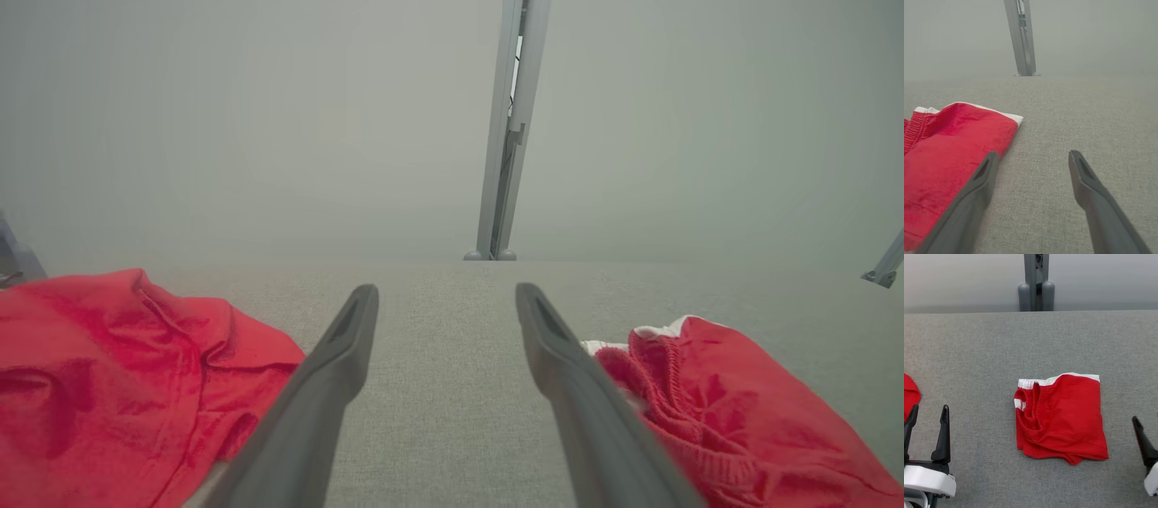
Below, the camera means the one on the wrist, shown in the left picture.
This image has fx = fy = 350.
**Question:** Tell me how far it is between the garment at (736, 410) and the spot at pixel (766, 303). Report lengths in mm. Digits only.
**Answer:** 276

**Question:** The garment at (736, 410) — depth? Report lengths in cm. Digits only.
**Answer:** 20.8

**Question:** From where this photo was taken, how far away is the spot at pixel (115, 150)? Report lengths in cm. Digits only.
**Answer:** 60.2

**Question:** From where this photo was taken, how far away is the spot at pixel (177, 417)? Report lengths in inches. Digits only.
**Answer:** 8.3

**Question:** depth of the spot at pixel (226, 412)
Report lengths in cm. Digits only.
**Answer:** 21.3

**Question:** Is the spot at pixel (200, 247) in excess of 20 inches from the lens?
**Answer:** yes

